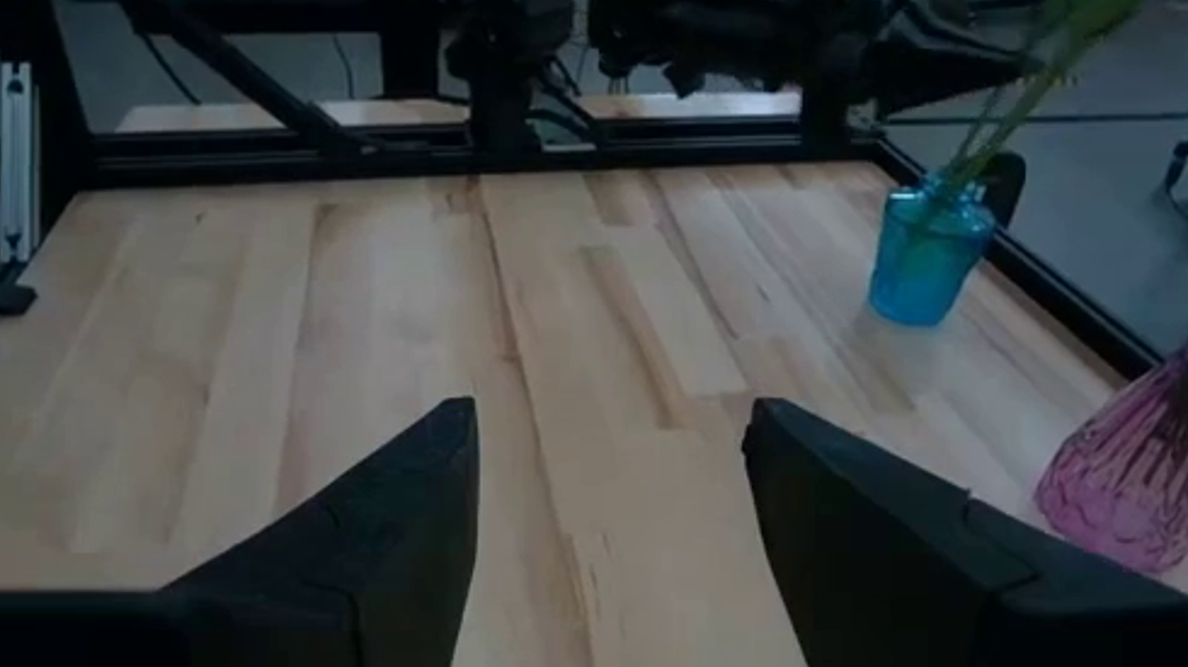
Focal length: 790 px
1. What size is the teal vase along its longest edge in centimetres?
9.6 centimeters end to end.
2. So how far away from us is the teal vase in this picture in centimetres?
I'd say 50.2 centimeters.
